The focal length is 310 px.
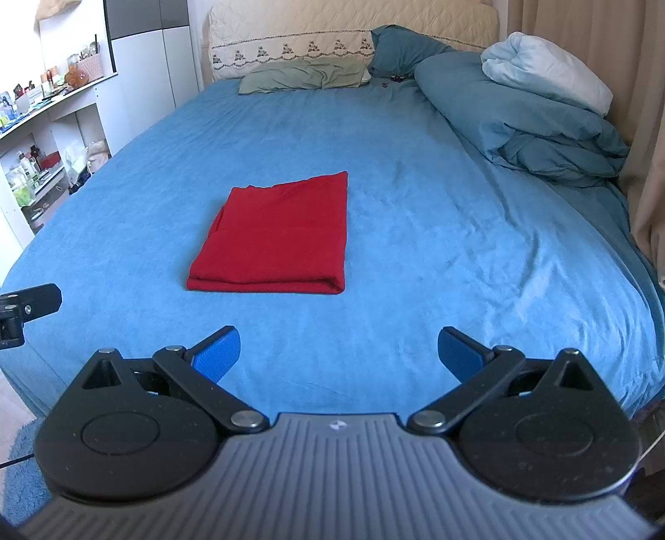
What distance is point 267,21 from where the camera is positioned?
1326mm

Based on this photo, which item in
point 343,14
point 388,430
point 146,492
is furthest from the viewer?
point 343,14

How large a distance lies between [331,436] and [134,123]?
5.027 ft

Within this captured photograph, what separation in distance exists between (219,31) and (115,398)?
2.074m

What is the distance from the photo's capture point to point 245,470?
44 millimetres

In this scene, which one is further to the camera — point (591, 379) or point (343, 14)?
point (343, 14)

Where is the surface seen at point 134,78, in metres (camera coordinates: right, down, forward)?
(-0.934, -0.865, 0.984)

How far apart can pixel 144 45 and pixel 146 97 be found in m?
0.277

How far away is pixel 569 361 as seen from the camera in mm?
71

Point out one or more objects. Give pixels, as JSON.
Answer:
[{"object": "shaggy blue rug", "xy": [20, 478]}, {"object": "sheet", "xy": [437, 228]}]

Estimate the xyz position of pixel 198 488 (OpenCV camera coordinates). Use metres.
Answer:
(-0.023, 0.037, 0.038)

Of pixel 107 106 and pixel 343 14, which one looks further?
pixel 343 14

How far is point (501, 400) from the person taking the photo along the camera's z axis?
0.198 ft

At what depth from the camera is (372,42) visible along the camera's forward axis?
4.455 ft

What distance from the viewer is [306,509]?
3.7cm

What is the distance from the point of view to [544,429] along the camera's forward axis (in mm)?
48

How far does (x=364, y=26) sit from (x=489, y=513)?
6.113ft

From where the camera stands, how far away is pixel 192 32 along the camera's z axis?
134.9cm
